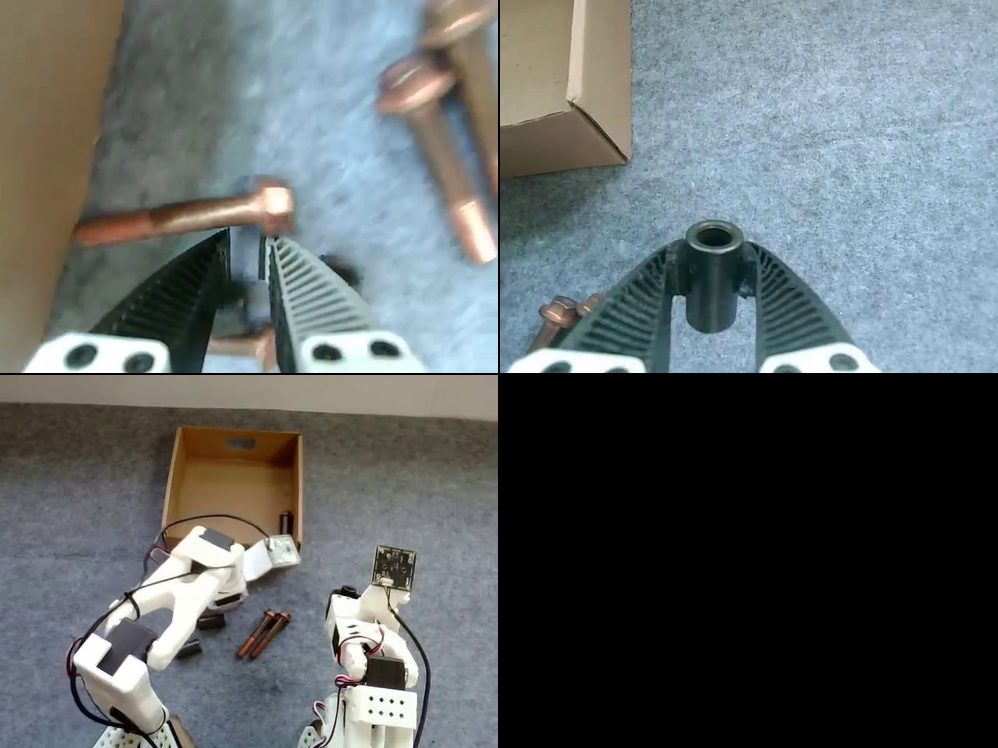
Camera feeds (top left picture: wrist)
**Give me the range from the camera to point (149, 119). Use millimetres.**
99 mm

**does the bolt at (179, 216) sit further than 50 mm away from the lens**
Yes

**camera to point (201, 57) distance pls
Use millimetres.**
92 mm

**Tell me which of point (147, 52) and point (462, 247) sits nearer to the lens.**
Point (147, 52)

